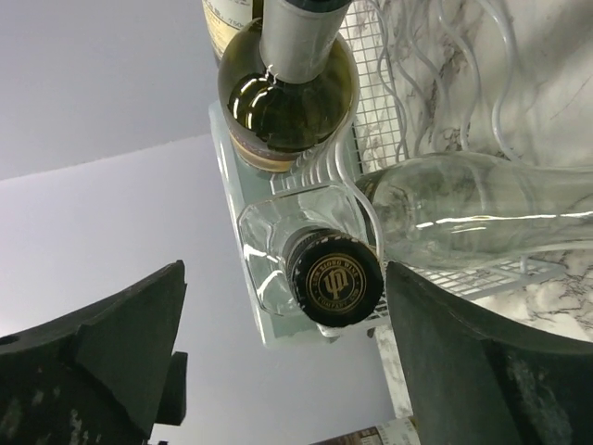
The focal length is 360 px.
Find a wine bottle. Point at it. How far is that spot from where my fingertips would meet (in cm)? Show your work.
Where the fingertips would meet: at (285, 272), depth ≈ 14.9 cm
Wine bottle: at (287, 73), depth ≈ 14.7 cm
Forward = object depth - fingertip depth = 14.7 - 14.9 = -0.2 cm
Right of the fingertips ≈ 0.1 cm
Down from the fingertips ≈ -8.1 cm
Distance = sqrt(forward^2 + right^2 + down^2) = sqrt((-0.2)^2 + 0.1^2 + (-8.1)^2) = 8.1 cm
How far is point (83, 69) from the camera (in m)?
0.557
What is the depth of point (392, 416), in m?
0.758
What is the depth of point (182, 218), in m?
0.819
